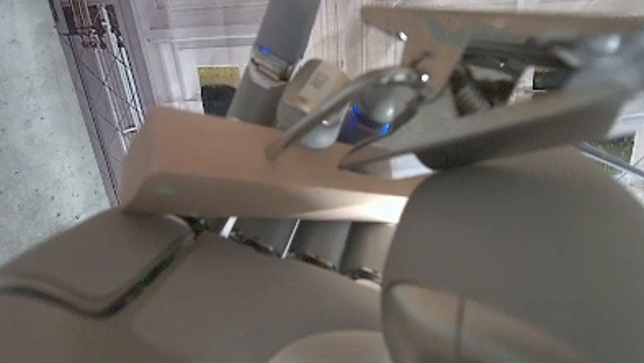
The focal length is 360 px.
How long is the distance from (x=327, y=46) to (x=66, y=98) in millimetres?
532

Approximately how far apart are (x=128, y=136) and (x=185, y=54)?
171mm

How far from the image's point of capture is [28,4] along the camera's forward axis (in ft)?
2.045

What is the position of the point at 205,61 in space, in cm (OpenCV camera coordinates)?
(-19.5, -18.6, 60.8)

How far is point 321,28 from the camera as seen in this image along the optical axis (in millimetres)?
580

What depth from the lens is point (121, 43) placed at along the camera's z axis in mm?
580

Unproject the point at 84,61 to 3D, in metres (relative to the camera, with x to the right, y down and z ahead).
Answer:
(-0.380, -0.178, 0.586)

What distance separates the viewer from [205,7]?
1.884 ft

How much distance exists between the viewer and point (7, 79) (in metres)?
0.590

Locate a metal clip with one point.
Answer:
[518, 97]

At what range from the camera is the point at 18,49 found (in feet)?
1.996

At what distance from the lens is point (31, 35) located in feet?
2.074

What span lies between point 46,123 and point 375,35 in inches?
23.96

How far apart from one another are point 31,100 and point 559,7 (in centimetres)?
87.4

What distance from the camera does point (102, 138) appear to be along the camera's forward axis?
643 millimetres

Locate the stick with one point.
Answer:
[265, 188]
